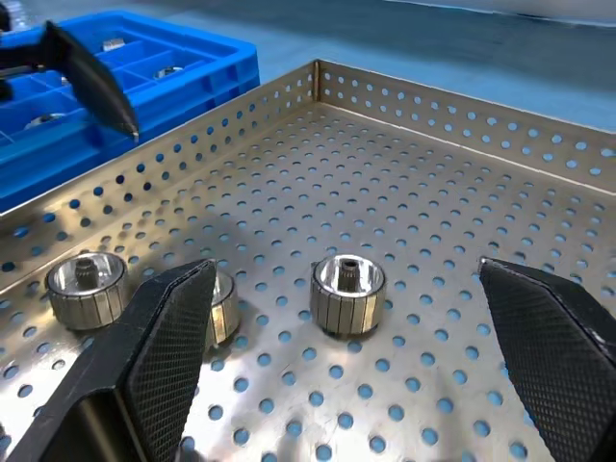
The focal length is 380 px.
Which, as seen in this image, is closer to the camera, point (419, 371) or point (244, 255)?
point (419, 371)

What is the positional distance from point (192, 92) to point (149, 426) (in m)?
0.267

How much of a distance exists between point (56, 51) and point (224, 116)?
115 millimetres

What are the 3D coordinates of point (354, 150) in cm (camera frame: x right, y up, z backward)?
(4.2, 6.7, -30.4)

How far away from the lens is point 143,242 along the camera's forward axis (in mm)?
233

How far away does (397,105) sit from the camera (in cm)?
32.7

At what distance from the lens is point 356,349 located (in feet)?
0.581

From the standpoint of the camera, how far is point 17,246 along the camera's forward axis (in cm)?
20.9

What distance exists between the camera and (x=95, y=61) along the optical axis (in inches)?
7.98

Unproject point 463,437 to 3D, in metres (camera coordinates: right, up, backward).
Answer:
(0.063, -0.080, -0.146)

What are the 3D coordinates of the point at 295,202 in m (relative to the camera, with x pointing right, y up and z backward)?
(-0.005, 0.021, -0.257)

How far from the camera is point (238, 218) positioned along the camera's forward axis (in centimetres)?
24.7

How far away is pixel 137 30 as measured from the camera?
0.407 m

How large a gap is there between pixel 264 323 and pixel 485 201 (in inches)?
6.64

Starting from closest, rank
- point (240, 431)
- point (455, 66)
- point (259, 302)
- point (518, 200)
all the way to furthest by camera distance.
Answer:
point (240, 431)
point (259, 302)
point (518, 200)
point (455, 66)

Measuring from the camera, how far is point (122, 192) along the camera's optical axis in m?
0.244

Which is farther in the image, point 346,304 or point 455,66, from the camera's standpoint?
point 455,66

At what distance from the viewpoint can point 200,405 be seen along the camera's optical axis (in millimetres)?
159

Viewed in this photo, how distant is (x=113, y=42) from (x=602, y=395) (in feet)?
1.577

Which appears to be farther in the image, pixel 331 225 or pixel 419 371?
pixel 331 225

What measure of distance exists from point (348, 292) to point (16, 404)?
0.499ft

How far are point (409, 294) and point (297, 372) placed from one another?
7.2 cm

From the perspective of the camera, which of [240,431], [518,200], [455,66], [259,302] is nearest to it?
[240,431]
